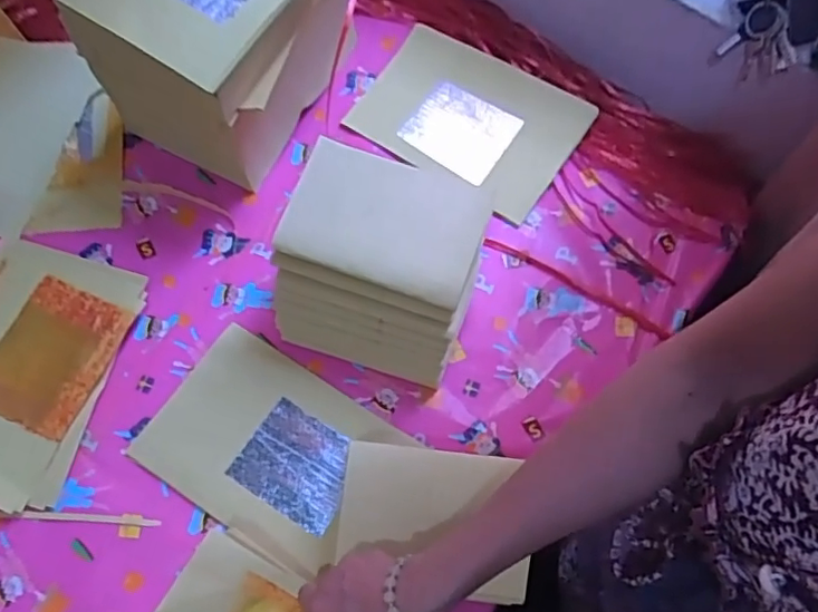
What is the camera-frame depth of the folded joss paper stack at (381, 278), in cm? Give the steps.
Edges: (406, 164), (341, 359)
True span across the line of sight ~ 18.6 cm
Span in the image = sqrt((406 - 341)**2 + (359 - 164)**2) = 206 px
Focal length ~ 650 px
Distance = focal length * true span / span in the image = 650 * 18.6 / 206 = 58.7 cm
